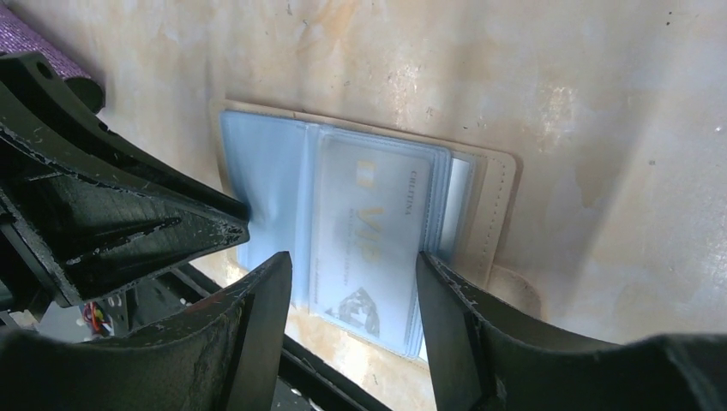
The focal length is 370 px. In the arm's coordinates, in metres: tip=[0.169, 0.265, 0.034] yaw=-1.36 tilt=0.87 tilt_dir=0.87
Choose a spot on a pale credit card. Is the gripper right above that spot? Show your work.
Pale credit card: pixel (372, 183)
Going straight down, the gripper lands at: (377, 248)
Offset right in the picture ≈ -0.003 m
Offset up in the picture ≈ 0.028 m
Picture right, in the arm's axes = (cos(yaw), sin(yaw)) = (cos(-1.36), sin(-1.36)) = (0.209, -0.978)
Picture up, in the arm's axes = (-sin(yaw), cos(yaw)) = (0.978, 0.209)
Move = offset right * picture right + offset up * picture up = -0.003 * (0.209, -0.978) + 0.028 * (0.978, 0.209) = (0.027, 0.009) m
New position = tip + move = (0.169, 0.265) + (0.027, 0.009) = (0.196, 0.274) m
Distance to move = sqrt(0.027^2 + 0.009^2) = 0.028 m
Lined up (within 0.02 m)? 0.028 >= 0.02, so no
